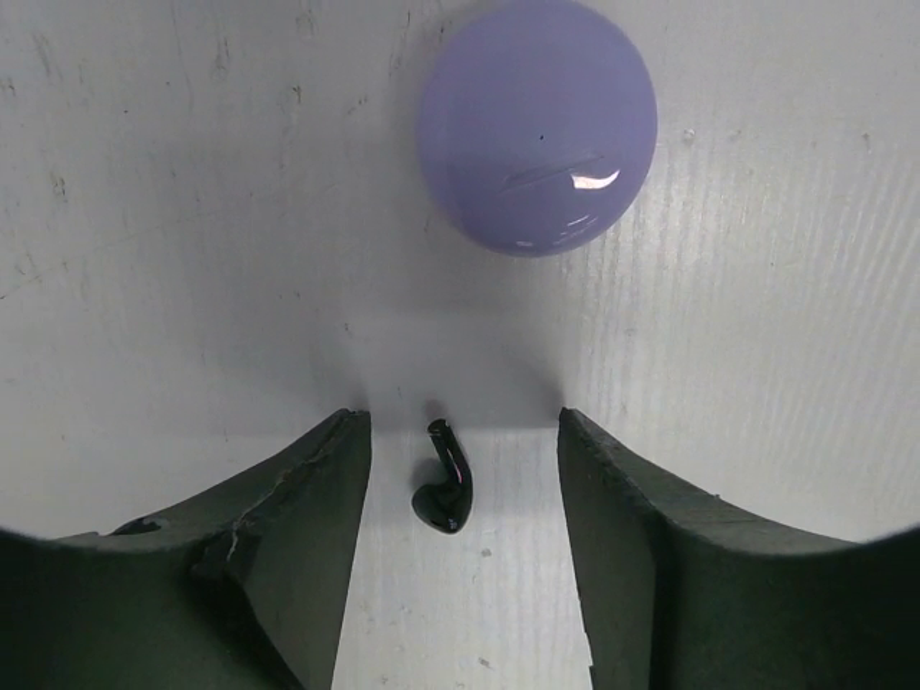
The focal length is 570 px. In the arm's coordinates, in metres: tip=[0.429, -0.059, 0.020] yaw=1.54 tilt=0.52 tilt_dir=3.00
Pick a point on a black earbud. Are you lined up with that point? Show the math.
Black earbud: pixel (442, 506)
Where the gripper would land: (460, 415)
Gap right in the picture: about -0.005 m
Gap up in the picture: about -0.026 m
Picture right, in the arm's axes = (cos(yaw), sin(yaw)) = (cos(1.54), sin(1.54)) = (0.031, 1.000)
Picture up, in the arm's axes = (-sin(yaw), cos(yaw)) = (-1.000, 0.031)
Move = gap right * picture right + gap up * picture up = -0.005 * (0.031, 1.000) + (-0.026) * (-1.000, 0.031) = (0.026, -0.006) m
Target = tip + move = (0.429, -0.059) + (0.026, -0.006) = (0.455, -0.065) m
Distance to move = sqrt(0.026^2 + (-0.006)^2) = 0.027 m
Lined up (within 0.02 m)? 0.027 >= 0.02, so no
